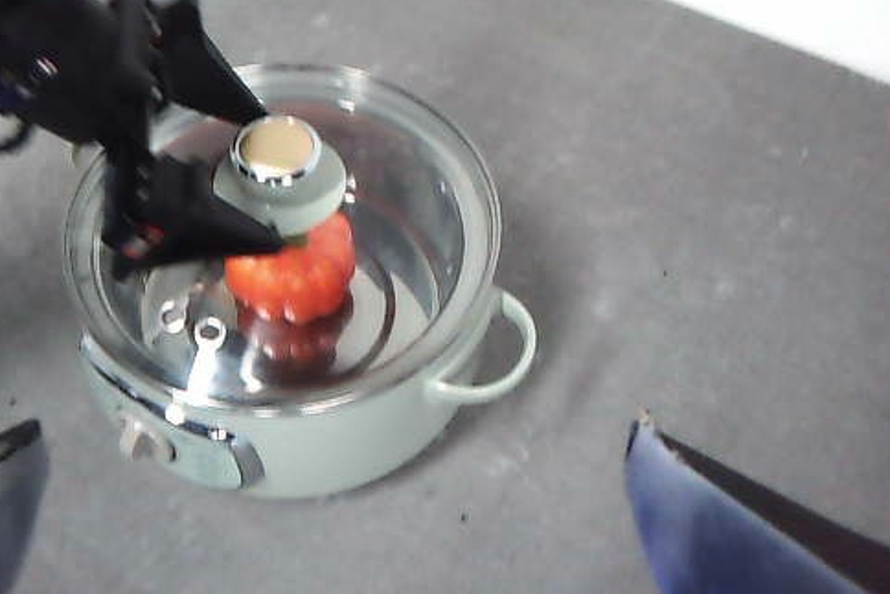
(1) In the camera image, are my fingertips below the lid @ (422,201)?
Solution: Yes.
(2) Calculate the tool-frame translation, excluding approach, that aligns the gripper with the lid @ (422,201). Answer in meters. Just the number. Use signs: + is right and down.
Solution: [0.052, 0.068]
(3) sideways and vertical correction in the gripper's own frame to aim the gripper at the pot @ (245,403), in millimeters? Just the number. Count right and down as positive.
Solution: [-44, 125]
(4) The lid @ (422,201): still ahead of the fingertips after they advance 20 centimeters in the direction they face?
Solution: Yes.
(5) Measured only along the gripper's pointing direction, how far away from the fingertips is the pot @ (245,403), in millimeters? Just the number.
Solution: 232
